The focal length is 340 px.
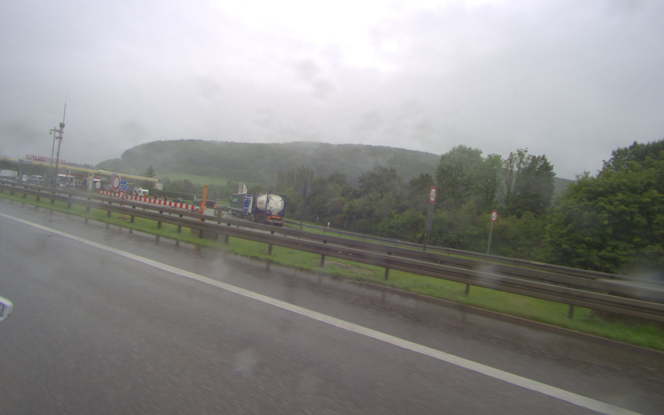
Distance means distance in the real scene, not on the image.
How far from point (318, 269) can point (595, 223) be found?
19911mm

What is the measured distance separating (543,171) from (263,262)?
74621mm

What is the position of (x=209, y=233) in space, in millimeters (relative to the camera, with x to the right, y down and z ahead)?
(-4993, 645, 13781)

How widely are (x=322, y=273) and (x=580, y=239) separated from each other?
19440 millimetres

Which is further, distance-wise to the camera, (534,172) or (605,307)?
(534,172)

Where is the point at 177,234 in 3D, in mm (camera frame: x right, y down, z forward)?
(-5839, 651, 12750)

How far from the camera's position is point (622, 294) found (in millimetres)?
6870

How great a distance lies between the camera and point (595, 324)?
6.72 m

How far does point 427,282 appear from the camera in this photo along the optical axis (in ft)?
32.4

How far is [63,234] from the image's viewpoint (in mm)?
9674

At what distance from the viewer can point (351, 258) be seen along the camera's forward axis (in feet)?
29.7

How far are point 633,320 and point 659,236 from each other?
1669cm

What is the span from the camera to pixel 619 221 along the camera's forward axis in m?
19.6

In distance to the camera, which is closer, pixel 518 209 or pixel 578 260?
pixel 578 260

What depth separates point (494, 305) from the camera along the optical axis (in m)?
7.09

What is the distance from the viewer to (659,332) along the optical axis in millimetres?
6364

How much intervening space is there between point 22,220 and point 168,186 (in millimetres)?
5166

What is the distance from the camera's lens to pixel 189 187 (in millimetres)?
15114

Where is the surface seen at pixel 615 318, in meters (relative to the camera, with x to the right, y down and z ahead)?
(5.80, 2.00, 7.01)

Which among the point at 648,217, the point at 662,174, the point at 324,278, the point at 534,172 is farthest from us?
the point at 534,172

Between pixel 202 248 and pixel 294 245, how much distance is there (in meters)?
3.29

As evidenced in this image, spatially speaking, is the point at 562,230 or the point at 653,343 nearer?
the point at 653,343

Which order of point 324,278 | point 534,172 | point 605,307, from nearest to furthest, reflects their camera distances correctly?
point 605,307 → point 324,278 → point 534,172
